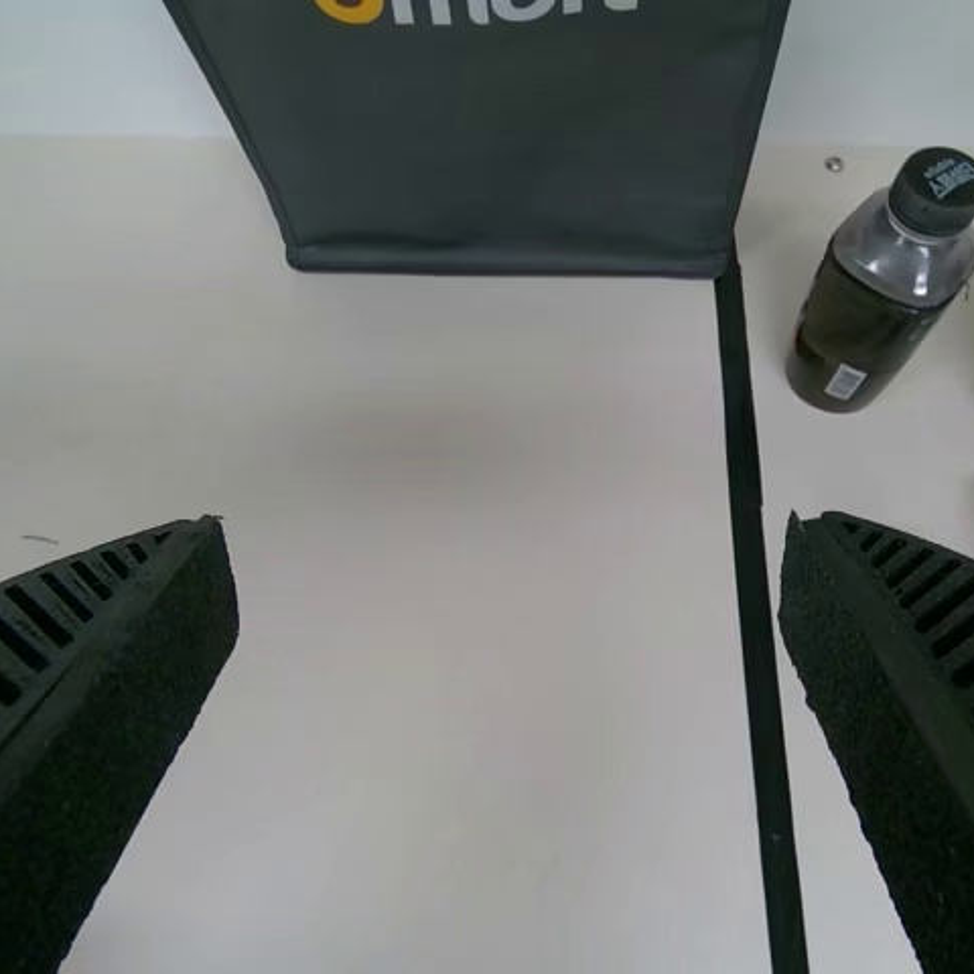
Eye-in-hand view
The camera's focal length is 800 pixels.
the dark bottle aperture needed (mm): 68
